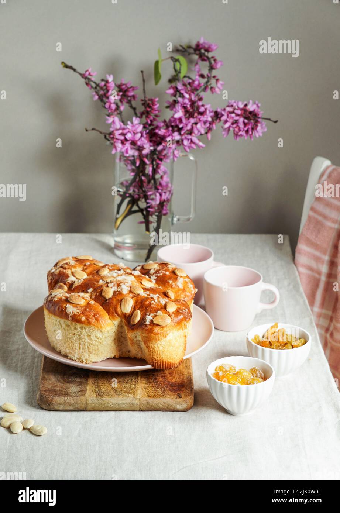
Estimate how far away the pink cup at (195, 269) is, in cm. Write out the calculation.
Opposite edges: (158, 251), (203, 303)
Physical span ≈ 15.6 cm
Span in pixels = √((203 - 158)² + (303 - 251)²) = 69 px
Focal length ≈ 540 px
Depth = focal length × physical span / span in pixels = 540 × 15.6 / 69 = 122.1 cm
